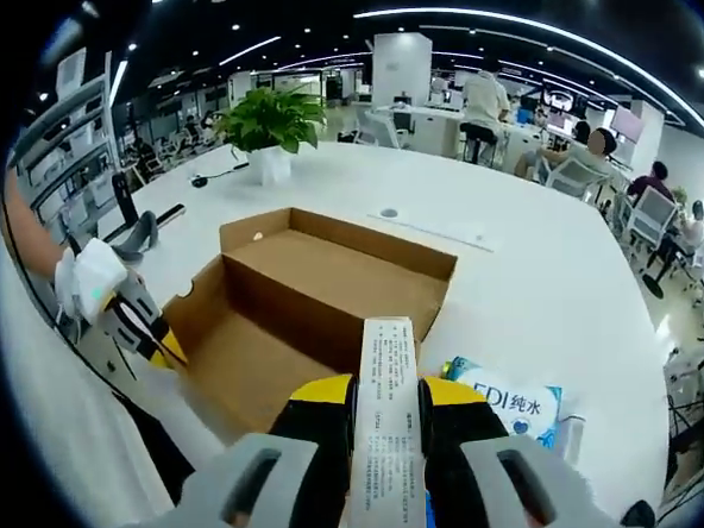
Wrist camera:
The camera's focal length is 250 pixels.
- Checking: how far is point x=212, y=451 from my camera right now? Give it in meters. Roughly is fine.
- I'd say 0.20 meters.
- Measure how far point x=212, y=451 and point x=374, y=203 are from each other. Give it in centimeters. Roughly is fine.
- roughly 60 centimeters
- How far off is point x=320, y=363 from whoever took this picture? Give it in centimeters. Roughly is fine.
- Around 29 centimeters.
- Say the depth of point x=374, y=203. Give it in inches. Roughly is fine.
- It's about 24 inches away.
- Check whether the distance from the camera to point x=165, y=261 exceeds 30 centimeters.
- yes
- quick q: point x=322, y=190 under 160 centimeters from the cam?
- yes
